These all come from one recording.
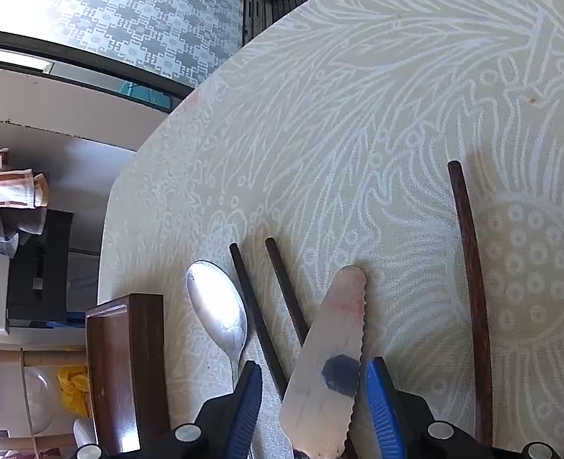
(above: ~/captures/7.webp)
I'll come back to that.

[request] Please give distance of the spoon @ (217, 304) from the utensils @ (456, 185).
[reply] Roughly 0.13 meters
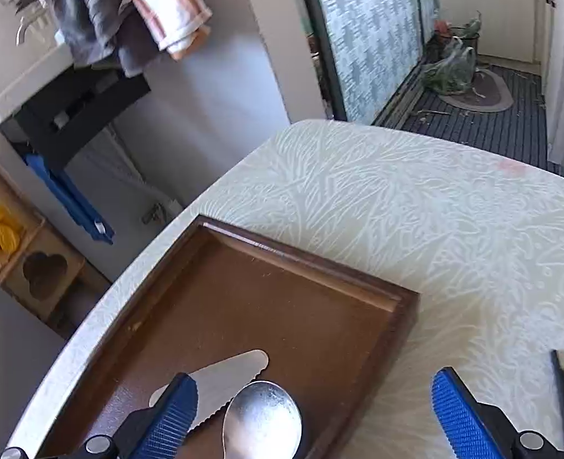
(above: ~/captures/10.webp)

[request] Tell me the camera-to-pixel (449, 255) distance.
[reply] Roughly 0.21 meters
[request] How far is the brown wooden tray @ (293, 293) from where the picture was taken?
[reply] Roughly 0.22 meters
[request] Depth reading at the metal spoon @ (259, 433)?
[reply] Roughly 0.15 meters
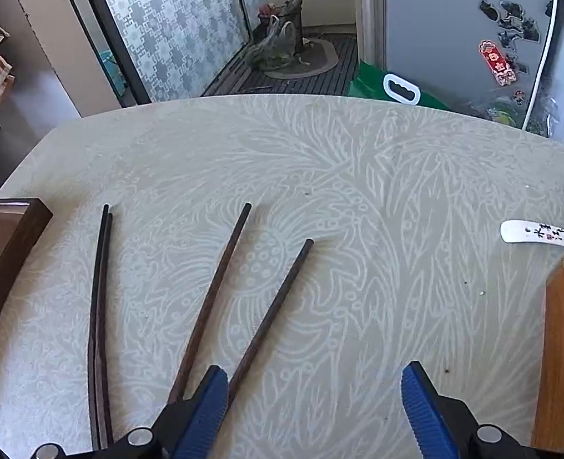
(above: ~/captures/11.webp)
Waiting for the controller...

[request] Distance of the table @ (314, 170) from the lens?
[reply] Roughly 0.26 meters
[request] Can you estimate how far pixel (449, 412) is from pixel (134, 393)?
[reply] Roughly 0.18 meters
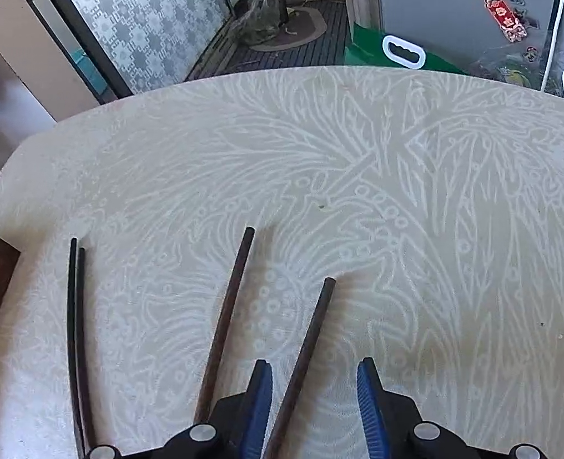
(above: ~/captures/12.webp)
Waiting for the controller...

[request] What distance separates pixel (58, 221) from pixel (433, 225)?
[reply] Roughly 0.28 meters
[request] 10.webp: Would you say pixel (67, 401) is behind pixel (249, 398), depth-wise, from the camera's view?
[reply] Yes
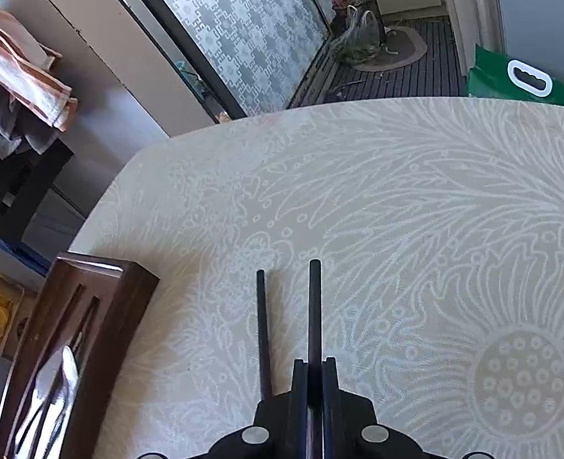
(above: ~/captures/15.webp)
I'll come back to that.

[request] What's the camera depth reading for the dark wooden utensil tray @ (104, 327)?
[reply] Roughly 0.21 meters
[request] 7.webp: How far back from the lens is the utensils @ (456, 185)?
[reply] Roughly 0.11 meters
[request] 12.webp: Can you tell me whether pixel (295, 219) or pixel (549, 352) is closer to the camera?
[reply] Pixel (549, 352)
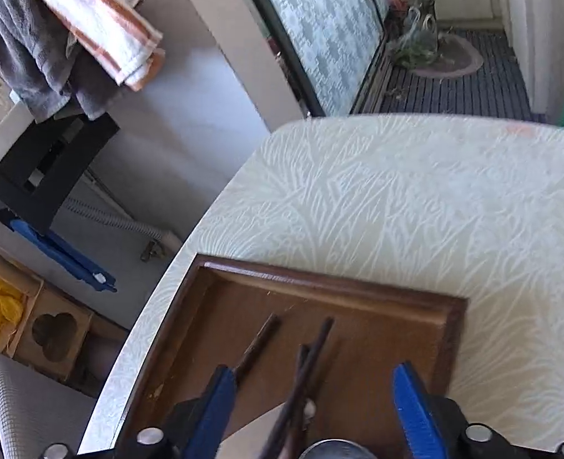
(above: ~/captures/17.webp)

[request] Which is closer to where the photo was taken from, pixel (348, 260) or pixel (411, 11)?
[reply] Pixel (348, 260)
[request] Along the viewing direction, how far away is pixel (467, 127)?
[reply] Roughly 0.25 meters
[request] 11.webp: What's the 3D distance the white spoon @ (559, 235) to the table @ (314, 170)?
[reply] Roughly 0.19 meters
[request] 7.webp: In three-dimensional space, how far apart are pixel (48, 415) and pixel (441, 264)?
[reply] Roughly 1.58 meters
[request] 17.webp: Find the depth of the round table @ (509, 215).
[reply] Roughly 0.19 meters
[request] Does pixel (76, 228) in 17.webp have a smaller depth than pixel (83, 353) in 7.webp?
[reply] Yes
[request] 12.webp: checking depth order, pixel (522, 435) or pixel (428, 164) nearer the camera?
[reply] Pixel (522, 435)
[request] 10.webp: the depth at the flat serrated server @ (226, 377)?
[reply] Roughly 0.19 meters
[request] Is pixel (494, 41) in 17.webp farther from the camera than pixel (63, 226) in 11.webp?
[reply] Yes
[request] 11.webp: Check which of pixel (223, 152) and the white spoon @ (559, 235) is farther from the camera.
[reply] Pixel (223, 152)
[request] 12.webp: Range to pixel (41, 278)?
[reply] Roughly 0.22 meters
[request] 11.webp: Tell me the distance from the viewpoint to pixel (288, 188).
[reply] Roughly 0.25 meters
